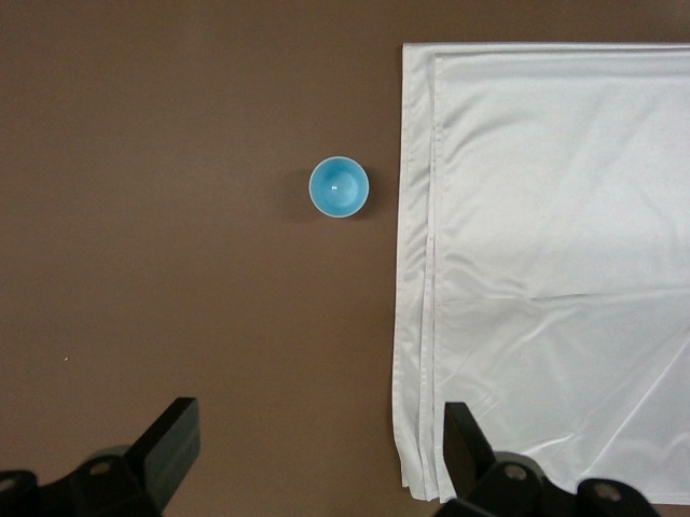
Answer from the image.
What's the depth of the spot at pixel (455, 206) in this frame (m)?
The camera is 0.613 metres from the spot at pixel (455, 206).
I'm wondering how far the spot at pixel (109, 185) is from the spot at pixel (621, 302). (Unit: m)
It's about 0.786 metres.
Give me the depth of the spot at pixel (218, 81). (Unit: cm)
Roughly 59.3 centimetres from the viewpoint.
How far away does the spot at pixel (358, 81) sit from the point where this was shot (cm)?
The camera is 59.4 centimetres from the spot at pixel (358, 81).
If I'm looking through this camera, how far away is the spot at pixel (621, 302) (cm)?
The camera is 62.9 centimetres from the spot at pixel (621, 302).
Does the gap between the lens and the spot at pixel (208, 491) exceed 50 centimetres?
Yes
